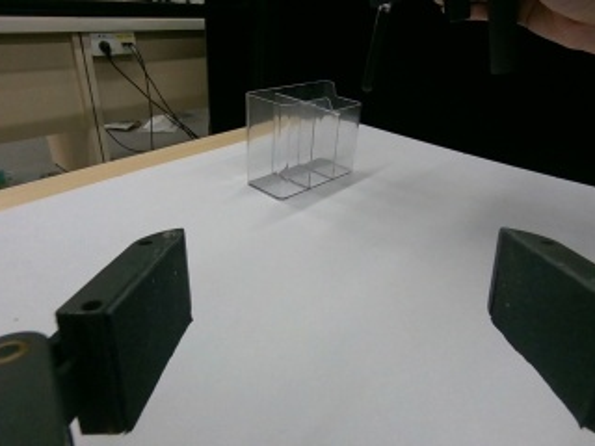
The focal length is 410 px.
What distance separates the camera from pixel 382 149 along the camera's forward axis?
604 millimetres

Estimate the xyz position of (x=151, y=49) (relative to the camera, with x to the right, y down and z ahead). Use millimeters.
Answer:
(-596, -712, 1661)

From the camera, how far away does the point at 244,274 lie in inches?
12.70

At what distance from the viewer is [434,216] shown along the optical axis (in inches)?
16.87

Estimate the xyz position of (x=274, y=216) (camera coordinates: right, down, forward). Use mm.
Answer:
(-23, -7, 406)

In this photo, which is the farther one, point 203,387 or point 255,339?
point 255,339

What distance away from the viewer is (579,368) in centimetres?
7.3

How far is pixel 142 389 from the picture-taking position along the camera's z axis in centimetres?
7.5

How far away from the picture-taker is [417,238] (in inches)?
15.20

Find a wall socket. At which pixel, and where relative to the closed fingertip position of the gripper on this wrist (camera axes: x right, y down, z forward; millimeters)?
(112, 39), offset (-720, -709, 1442)

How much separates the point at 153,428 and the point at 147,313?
0.164 metres

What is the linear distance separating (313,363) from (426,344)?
0.080 meters

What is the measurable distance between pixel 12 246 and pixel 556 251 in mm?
384

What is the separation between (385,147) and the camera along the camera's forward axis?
0.617 meters

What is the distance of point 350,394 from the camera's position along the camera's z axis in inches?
9.14

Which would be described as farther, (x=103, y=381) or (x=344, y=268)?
(x=344, y=268)

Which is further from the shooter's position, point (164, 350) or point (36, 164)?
point (36, 164)

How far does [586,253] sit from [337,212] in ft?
0.803
